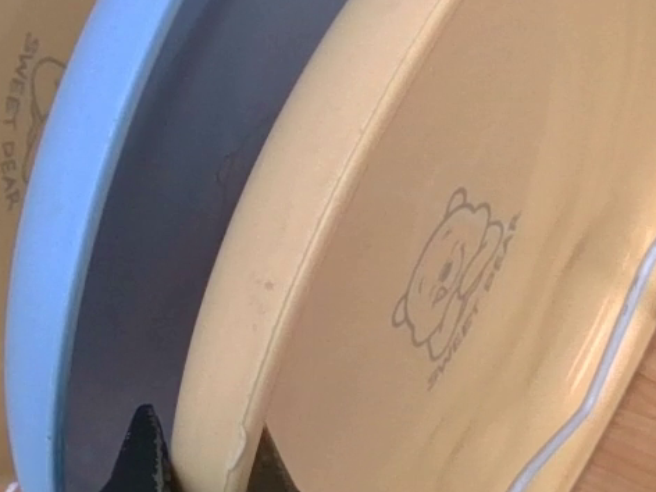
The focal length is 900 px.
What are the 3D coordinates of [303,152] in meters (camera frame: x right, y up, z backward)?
(-0.003, 0.010, -0.102)

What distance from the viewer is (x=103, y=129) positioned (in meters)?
0.114

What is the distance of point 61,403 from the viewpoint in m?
0.120

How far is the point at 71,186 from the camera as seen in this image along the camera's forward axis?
0.115 meters

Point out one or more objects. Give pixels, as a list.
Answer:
- blue plate [136,210]

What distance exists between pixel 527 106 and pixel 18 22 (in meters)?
0.108

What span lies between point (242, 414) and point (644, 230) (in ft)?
0.585

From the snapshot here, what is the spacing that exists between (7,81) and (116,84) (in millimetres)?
94

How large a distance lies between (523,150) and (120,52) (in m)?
0.100

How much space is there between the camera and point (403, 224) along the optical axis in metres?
0.165

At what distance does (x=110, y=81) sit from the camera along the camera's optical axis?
0.378 ft

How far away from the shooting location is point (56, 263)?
116mm

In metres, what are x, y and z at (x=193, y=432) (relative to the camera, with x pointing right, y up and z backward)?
(-0.016, -0.022, -0.105)

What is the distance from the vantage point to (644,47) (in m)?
0.207

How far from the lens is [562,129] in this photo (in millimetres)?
200
